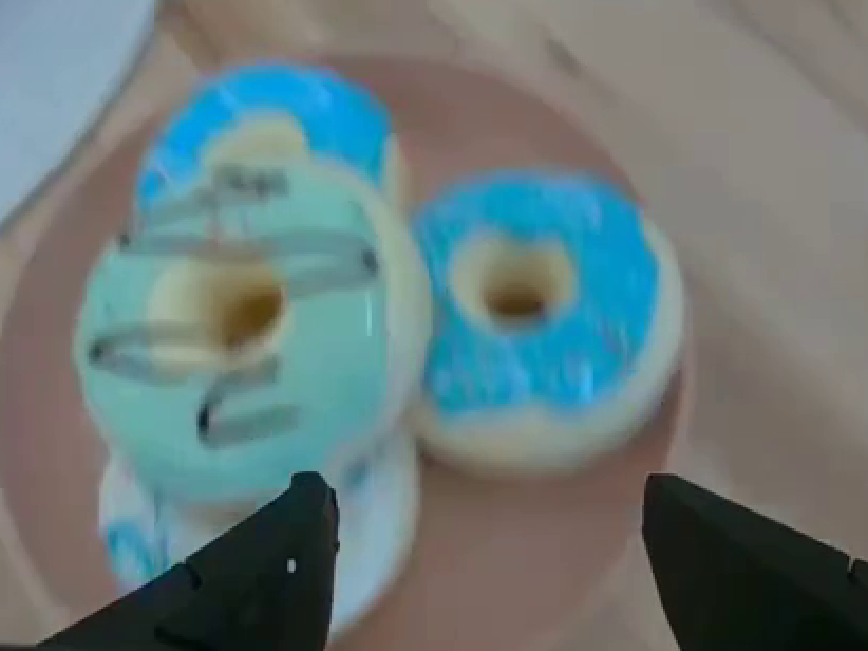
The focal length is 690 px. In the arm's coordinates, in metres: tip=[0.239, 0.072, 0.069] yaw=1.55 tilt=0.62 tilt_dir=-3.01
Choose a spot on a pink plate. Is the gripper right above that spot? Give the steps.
Pink plate: at (520, 546)
Where the gripper would land: (498, 524)
Error right in the image ~ 0.006 m
Error up in the image ~ -0.006 m
Image right, in the arm's axes = (cos(yaw), sin(yaw)) = (cos(1.55), sin(1.55)) = (0.021, 1.000)
Image up, in the arm's axes = (-sin(yaw), cos(yaw)) = (-1.000, 0.021)
Move = error right * image right + error up * image up = 0.006 * (0.021, 1.000) + (-0.006) * (-1.000, 0.021) = (0.006, 0.006) m
Goal = tip + move = (0.239, 0.072) + (0.006, 0.006) = (0.245, 0.078) m
Distance to move = sqrt(0.006**2 + 0.006**2) = 0.008 m
Lined up (within 0.02 m)? 0.008 < 0.02, so yes
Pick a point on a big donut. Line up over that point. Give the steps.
Big donut: at (548, 258)
Where the gripper would land: (498, 524)
Error right in the image ~ 0.014 m
Error up in the image ~ 0.063 m
Image right, in the arm's axes = (cos(yaw), sin(yaw)) = (cos(1.55), sin(1.55)) = (0.021, 1.000)
Image up, in the arm's axes = (-sin(yaw), cos(yaw)) = (-1.000, 0.021)
Move = error right * image right + error up * image up = 0.014 * (0.021, 1.000) + 0.063 * (-1.000, 0.021) = (-0.063, 0.015) m
Goal = tip + move = (0.239, 0.072) + (-0.063, 0.015) = (0.176, 0.087) m
Distance to move = sqrt((-0.063)**2 + 0.015**2) = 0.065 m
Already lined up (within 0.02 m)? 0.065 >= 0.02, so no
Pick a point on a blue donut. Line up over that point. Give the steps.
Blue donut: at (343, 117)
Where the gripper would land: (498, 524)
Error right in the image ~ -0.041 m
Error up in the image ~ 0.111 m
Image right, in the arm's axes = (cos(yaw), sin(yaw)) = (cos(1.55), sin(1.55)) = (0.021, 1.000)
Image up, in the arm's axes = (-sin(yaw), cos(yaw)) = (-1.000, 0.021)
Move = error right * image right + error up * image up = -0.041 * (0.021, 1.000) + 0.111 * (-1.000, 0.021) = (-0.112, -0.039) m
Goal = tip + move = (0.239, 0.072) + (-0.112, -0.039) = (0.127, 0.033) m
Distance to move = sqrt((-0.112)**2 + (-0.039)**2) = 0.119 m
Already lined up (within 0.02 m)? 0.119 >= 0.02, so no
